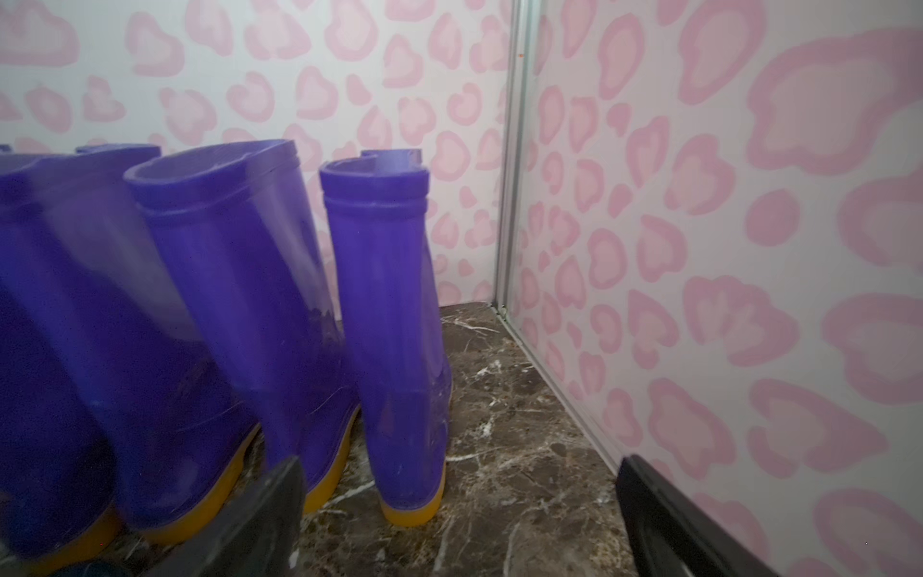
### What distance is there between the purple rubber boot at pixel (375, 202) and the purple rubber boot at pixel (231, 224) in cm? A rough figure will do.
8 cm

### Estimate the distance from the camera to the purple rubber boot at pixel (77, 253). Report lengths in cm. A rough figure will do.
16 cm

